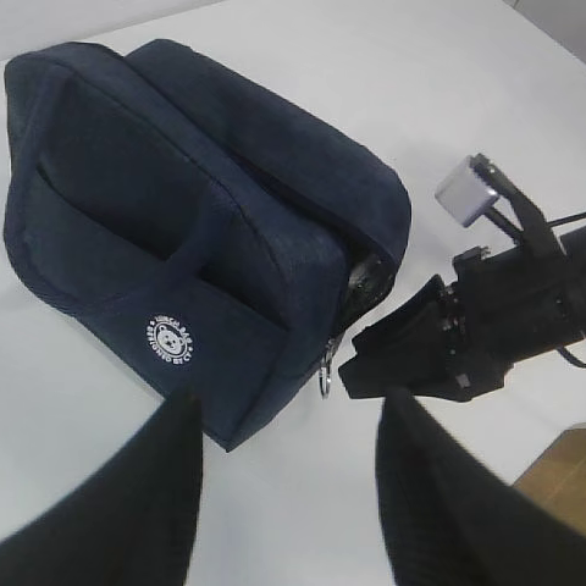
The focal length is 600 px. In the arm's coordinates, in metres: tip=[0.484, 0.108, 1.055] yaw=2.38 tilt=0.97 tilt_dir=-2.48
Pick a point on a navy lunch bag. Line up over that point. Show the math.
Navy lunch bag: at (170, 208)
Going straight down, the gripper lands: below the image
Offset right in the image ≈ -0.034 m
Offset up in the image ≈ 0.157 m
Image right, in the arm's axes = (cos(yaw), sin(yaw)) = (cos(2.38), sin(2.38)) = (-0.724, 0.690)
Image up, in the arm's axes = (-sin(yaw), cos(yaw)) = (-0.690, -0.724)
Move = offset right * image right + offset up * image up = -0.034 * (-0.724, 0.690) + 0.157 * (-0.690, -0.724) = (-0.084, -0.137) m
Goal = tip + move = (0.484, 0.108) + (-0.084, -0.137) = (0.400, -0.029) m
Distance to move = sqrt((-0.084)^2 + (-0.137)^2) = 0.161 m
Already lined up (within 0.02 m)? 0.161 >= 0.02, so no
